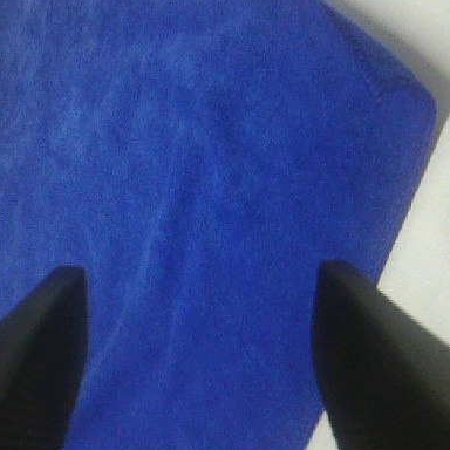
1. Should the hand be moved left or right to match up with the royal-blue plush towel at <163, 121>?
Left.
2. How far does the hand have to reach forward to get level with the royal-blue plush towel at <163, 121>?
188 mm.
